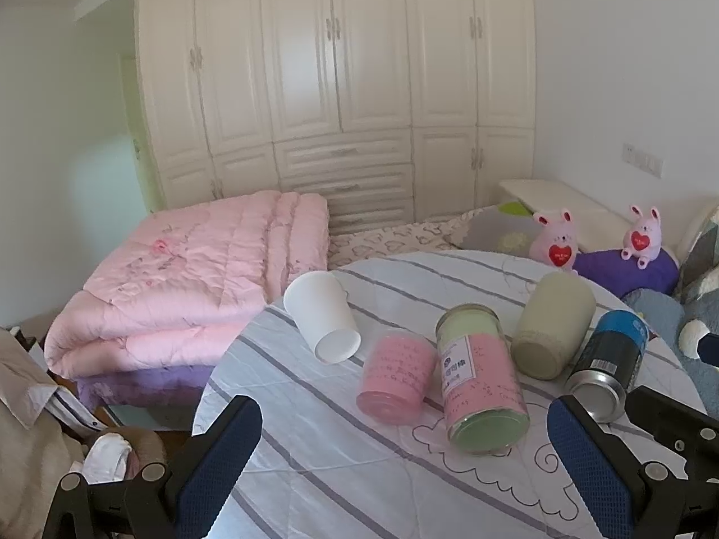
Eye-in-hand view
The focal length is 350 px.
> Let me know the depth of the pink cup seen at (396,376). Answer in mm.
278
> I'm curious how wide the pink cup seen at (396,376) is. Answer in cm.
5.9
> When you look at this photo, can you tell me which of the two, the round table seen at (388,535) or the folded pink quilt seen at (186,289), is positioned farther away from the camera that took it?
folded pink quilt
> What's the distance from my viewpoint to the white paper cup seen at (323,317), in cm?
34.0
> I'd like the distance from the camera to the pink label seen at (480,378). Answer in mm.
254
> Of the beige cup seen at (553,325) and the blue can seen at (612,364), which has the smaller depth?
blue can
